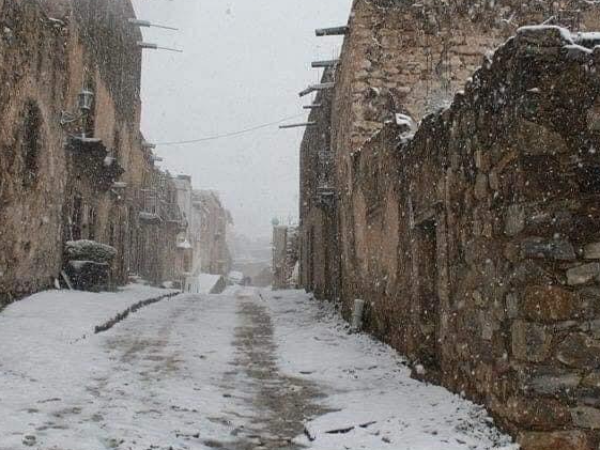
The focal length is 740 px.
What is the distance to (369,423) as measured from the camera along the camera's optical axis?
5.27 m

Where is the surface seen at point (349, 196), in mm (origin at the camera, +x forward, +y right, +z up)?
(12633, 836, 496)

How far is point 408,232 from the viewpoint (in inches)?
304

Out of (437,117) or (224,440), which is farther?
(437,117)

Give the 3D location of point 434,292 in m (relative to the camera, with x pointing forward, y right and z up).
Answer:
(6.96, 1.25, -0.62)

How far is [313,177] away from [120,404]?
45.4 feet

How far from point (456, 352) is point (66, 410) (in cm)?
293

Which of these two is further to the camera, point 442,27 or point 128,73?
point 128,73

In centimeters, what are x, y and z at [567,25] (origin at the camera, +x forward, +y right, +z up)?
(1233, 447, 334)

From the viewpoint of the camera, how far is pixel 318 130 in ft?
60.6

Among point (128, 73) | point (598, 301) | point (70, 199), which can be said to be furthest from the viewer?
point (128, 73)

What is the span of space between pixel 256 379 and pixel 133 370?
1.15m

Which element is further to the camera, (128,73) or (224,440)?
(128,73)

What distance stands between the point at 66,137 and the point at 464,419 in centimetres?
1120

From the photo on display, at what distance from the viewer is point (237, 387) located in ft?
21.7

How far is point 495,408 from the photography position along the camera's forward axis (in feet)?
15.8

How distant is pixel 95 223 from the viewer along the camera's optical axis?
59.3 feet

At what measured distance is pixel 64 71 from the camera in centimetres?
1395

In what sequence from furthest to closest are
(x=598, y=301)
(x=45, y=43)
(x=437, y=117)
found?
(x=45, y=43) → (x=437, y=117) → (x=598, y=301)

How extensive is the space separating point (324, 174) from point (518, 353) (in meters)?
11.8

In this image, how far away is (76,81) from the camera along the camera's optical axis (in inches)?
604

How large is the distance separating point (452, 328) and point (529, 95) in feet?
7.15

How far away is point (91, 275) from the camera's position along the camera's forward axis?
14928 millimetres
